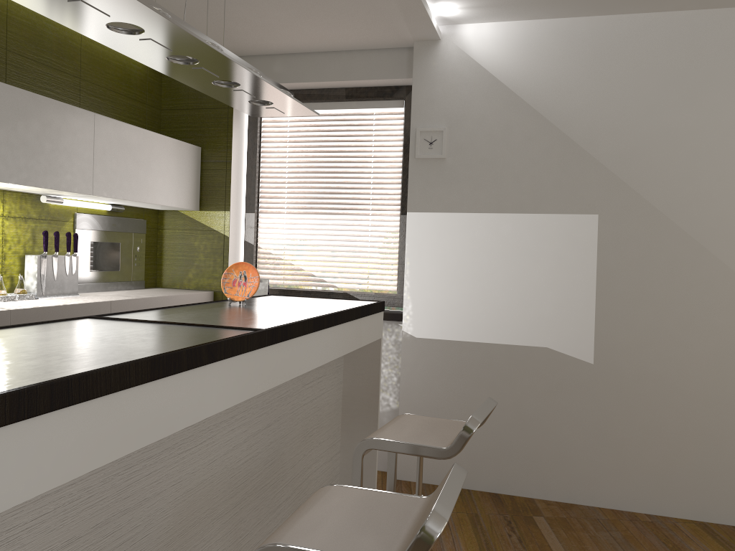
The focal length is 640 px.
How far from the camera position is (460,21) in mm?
3710

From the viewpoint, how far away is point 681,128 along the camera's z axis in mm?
3436

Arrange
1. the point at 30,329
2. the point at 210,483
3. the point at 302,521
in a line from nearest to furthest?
the point at 302,521 < the point at 30,329 < the point at 210,483

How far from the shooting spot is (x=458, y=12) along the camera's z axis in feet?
11.7

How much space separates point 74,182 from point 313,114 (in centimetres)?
132

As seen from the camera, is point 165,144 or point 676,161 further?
point 165,144

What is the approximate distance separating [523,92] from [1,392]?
10.7 feet

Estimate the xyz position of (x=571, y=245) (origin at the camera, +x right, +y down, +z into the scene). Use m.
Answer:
(1.16, -0.17, 3.60)

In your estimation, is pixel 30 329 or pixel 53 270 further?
pixel 53 270

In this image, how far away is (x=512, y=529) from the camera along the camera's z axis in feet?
10.7

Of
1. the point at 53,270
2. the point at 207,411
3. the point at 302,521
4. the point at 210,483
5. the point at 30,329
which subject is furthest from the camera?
the point at 53,270

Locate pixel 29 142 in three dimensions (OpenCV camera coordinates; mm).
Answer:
(-1550, -611, 2921)

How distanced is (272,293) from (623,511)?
2552 millimetres

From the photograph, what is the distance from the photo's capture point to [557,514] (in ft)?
11.4

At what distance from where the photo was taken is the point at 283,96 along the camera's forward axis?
98.5 inches

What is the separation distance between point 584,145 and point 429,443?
7.10 feet

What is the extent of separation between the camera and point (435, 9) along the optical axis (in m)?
3.54

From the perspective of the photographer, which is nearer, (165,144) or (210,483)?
(210,483)

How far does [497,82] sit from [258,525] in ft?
8.85

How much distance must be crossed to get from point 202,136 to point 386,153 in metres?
11.1

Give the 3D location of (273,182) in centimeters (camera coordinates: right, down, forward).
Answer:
(-66, -65, 443)

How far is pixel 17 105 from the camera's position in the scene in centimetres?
284

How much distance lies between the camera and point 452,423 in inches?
96.3
